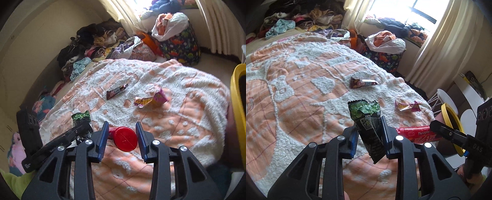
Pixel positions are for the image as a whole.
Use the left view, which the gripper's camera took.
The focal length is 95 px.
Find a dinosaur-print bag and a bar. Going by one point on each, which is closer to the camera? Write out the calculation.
Dinosaur-print bag: at (180, 44), depth ≈ 70.0 cm
Bar: at (117, 91), depth ≈ 28.9 cm
Compare the depths: 28.9 < 70.0
Closer: bar
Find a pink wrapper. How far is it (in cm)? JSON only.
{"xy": [151, 100], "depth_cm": 18.9}
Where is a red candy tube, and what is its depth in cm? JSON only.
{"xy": [125, 138], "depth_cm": 10.3}
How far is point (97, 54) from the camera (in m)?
1.429
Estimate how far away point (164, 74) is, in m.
0.246
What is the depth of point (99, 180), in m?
0.138
